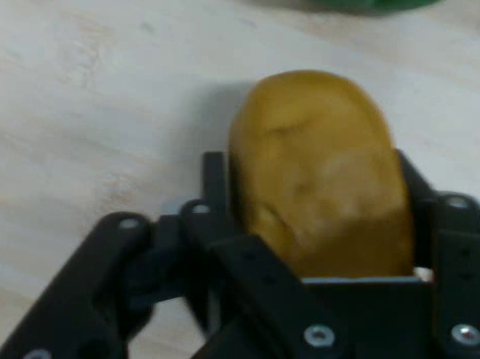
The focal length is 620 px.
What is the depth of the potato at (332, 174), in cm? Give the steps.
Actual span ≈ 4.5 cm
Opposite edges: (233, 183), (401, 168)
Apparent span = √((401 − 233)² + (183 − 168)²) = 169 px
Depth = focal length × actual span / apparent span = 620 × 4.5 / 169 = 16.5 cm
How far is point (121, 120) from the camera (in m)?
0.213
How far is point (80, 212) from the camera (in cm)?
20.6
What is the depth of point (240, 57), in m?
0.221
